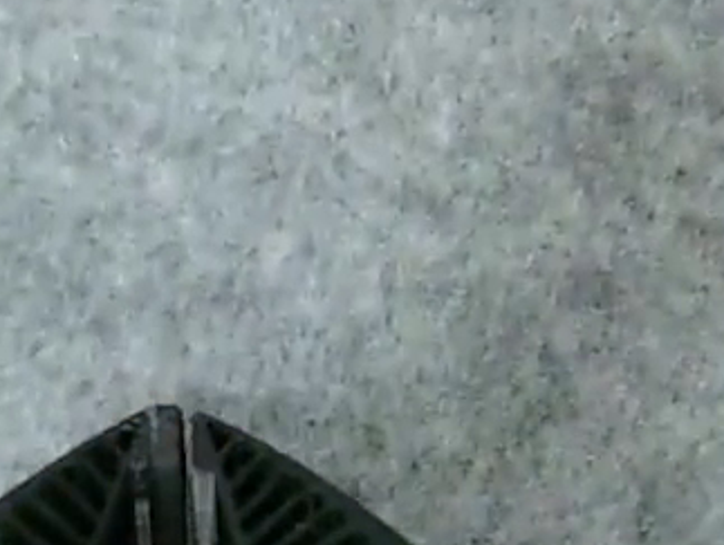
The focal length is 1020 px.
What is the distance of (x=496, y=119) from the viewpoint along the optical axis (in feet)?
0.46

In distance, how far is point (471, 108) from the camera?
138 millimetres

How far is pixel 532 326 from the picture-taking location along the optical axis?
0.14 meters

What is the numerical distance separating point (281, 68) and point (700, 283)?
0.06 meters

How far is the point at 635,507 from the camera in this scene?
0.14 metres

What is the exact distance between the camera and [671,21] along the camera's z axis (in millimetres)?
146

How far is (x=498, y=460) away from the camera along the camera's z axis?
0.445 feet

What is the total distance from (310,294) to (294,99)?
26 millimetres

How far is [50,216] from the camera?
123 mm

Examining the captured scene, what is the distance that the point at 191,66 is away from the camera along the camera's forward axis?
129mm

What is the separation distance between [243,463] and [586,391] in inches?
1.95

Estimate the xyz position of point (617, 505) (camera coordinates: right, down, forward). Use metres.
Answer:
(0.033, 0.030, 0.139)

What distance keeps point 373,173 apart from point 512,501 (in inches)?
1.81

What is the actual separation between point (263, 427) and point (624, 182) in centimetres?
5.8

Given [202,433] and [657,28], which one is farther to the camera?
[657,28]

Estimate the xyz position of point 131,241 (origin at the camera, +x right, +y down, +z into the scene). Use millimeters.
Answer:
(-29, -4, 126)

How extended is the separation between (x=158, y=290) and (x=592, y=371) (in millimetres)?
58

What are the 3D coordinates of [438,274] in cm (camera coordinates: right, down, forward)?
(1.0, 0.0, 13.5)

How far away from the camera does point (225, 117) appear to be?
130mm
